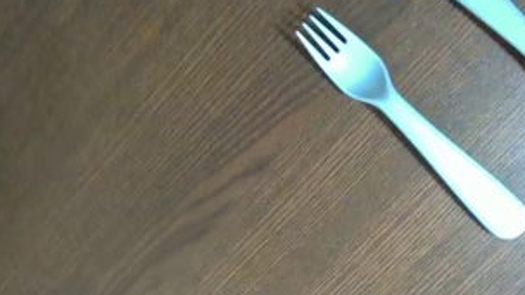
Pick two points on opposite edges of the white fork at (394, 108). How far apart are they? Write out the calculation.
True size ≈ 16.0 cm
Edge pixels: (306, 20), (520, 234)
Size in pixels = √((520 − 306)² + (234 − 20)²) = 303 px
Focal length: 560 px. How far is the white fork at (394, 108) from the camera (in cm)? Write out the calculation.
Distance = focal length × true size ÷ size in pixels = 560 × 16.0 ÷ 303 = 29.6 cm
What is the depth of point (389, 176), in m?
0.304
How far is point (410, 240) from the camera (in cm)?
30.9
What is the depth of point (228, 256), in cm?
31.9
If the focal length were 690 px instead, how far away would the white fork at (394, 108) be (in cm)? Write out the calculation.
Distance = focal length × true size ÷ size in pixels = 690 × 16.0 ÷ 303 = 36.4 cm
